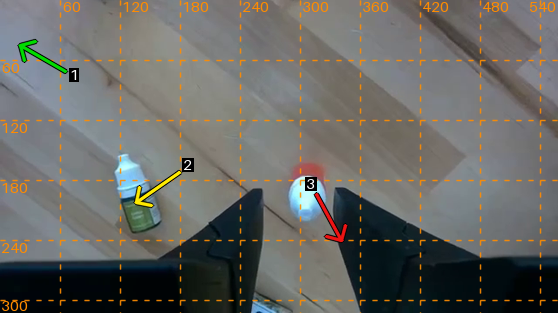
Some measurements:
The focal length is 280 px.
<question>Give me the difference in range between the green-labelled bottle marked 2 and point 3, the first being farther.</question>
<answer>My estimate is 7.2 centimetres.</answer>
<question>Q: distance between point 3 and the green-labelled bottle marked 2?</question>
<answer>That's roughly 13.0 centimetres.</answer>
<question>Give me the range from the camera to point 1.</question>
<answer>About 17.6 centimetres from the camera.</answer>
